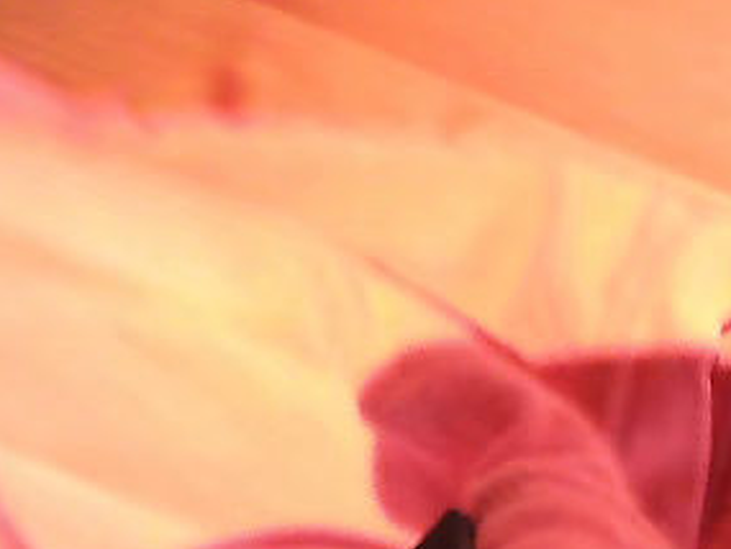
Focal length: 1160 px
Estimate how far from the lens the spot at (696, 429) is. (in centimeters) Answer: Its depth is about 18.9 centimeters.
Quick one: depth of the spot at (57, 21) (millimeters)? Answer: Its depth is about 308 millimeters.
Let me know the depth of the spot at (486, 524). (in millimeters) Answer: I'd estimate 123 millimeters.
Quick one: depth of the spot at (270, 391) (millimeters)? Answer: 232 millimeters or so.
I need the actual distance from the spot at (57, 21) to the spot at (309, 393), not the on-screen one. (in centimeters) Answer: That's roughly 13.6 centimeters.
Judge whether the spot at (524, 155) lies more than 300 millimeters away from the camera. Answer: No.
